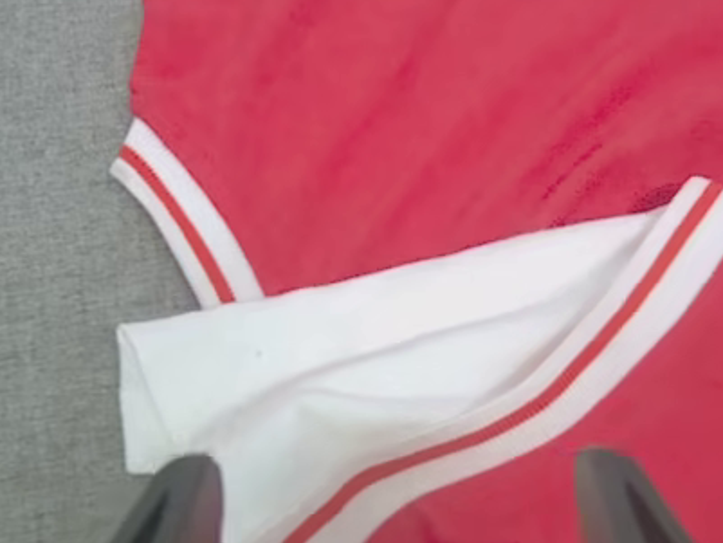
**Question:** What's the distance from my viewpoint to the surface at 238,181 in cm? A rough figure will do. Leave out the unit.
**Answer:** 22

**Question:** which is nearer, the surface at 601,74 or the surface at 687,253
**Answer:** surface at 687,253

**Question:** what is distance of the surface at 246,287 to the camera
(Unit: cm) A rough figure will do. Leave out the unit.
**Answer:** 21

